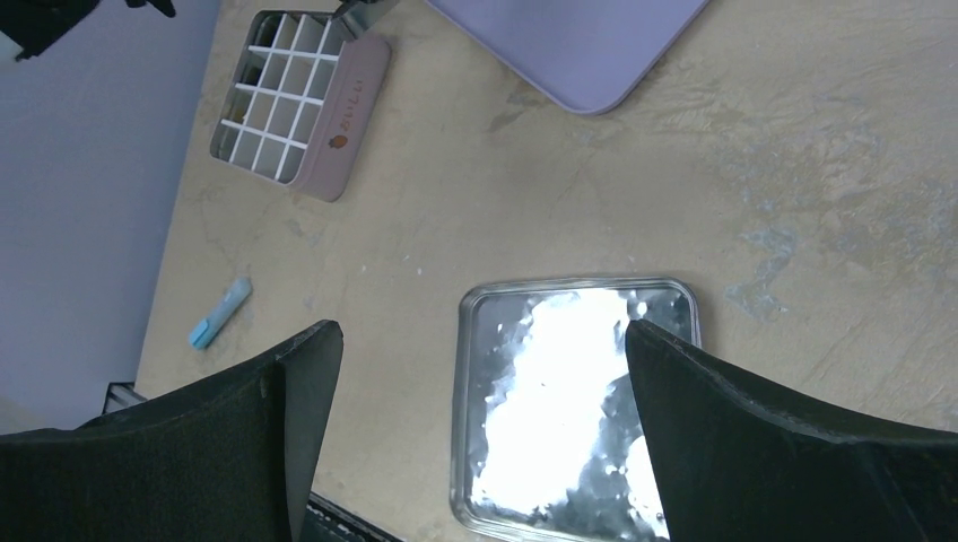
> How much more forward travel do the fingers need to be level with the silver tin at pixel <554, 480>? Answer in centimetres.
The silver tin at pixel <554, 480>: 2.5 centimetres.
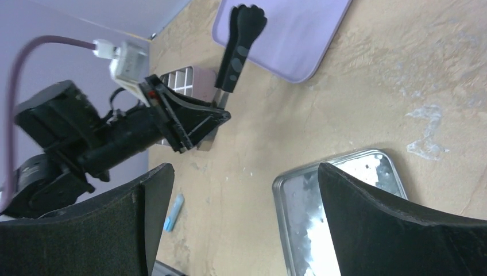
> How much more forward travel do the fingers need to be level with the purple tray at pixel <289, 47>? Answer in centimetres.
The purple tray at pixel <289, 47>: 28.9 centimetres.
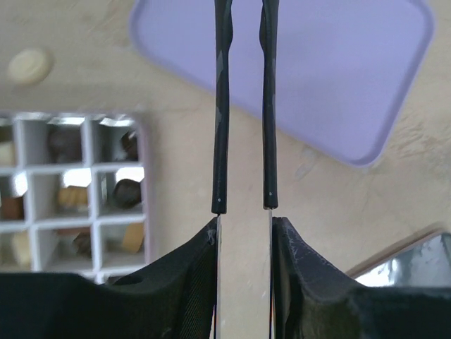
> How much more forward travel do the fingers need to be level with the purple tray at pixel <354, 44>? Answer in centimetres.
The purple tray at pixel <354, 44>: 27.0 centimetres.
